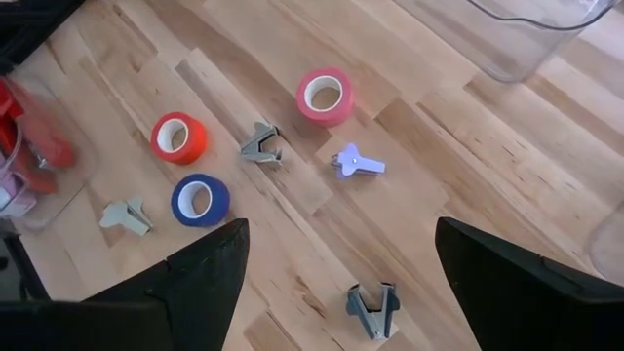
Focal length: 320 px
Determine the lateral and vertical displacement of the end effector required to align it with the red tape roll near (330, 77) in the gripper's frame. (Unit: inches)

Go 0.1 in right and 1.4 in up.

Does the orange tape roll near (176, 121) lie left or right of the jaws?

Left, no doubt.

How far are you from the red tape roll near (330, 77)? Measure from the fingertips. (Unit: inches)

I estimate 10.9 in.

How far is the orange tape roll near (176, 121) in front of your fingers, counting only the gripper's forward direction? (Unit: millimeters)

Estimated 292 mm.

